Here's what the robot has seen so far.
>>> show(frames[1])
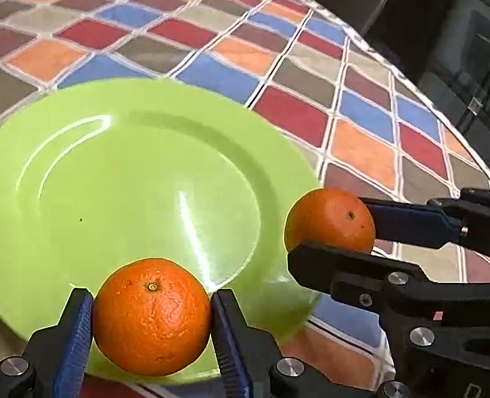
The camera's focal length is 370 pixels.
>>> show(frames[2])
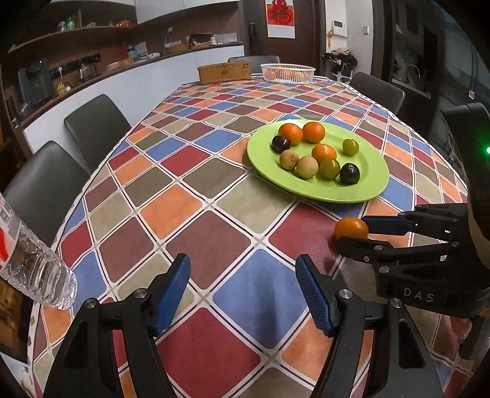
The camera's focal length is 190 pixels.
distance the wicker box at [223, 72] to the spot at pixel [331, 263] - 36.0 inches
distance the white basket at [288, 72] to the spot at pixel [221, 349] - 33.8 inches
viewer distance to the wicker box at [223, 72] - 28.5 inches
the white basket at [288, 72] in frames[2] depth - 24.1 inches
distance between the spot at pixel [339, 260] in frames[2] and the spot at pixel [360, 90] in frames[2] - 34.5 inches
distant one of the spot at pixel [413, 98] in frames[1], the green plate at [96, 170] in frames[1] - the spot at pixel [413, 98] in frames[1]
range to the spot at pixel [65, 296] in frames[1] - 6.0 inches
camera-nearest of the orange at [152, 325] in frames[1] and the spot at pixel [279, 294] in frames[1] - the orange at [152, 325] in frames[1]
